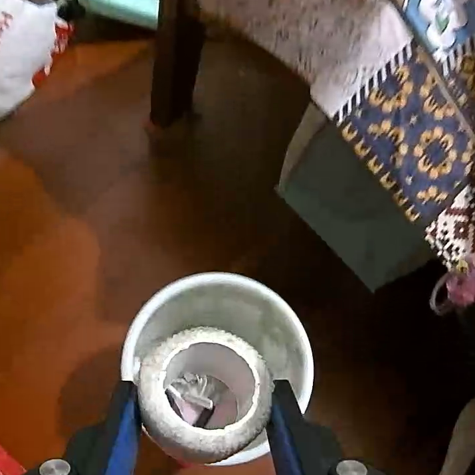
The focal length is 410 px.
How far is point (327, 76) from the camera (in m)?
0.27
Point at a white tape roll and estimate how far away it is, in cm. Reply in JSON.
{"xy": [212, 353], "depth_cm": 12.0}
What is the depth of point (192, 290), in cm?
40.7
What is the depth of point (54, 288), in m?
0.57
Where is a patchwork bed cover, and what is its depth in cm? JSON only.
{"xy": [471, 88], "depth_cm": 25.4}
